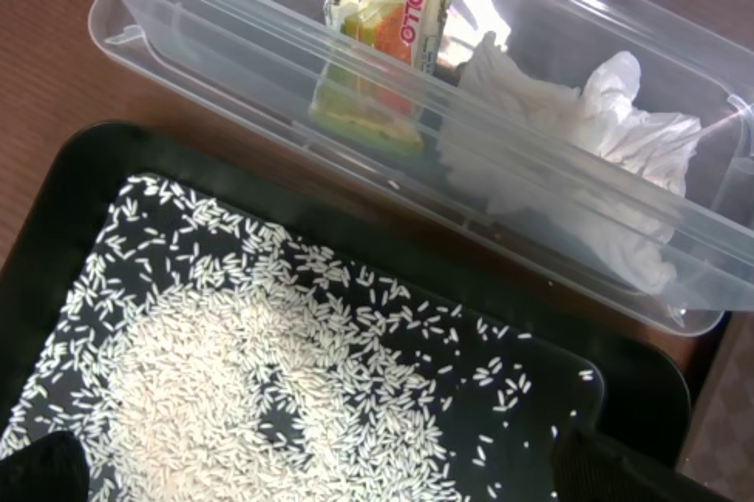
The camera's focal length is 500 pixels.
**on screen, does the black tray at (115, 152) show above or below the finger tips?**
Above.

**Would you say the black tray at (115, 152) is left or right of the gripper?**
Left.

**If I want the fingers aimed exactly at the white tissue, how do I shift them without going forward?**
Right: 13.6 centimeters, then up: 3.3 centimeters.

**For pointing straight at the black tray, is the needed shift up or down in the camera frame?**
Up.

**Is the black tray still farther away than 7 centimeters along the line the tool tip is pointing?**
Yes.

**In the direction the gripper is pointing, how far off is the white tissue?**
14.2 centimeters.

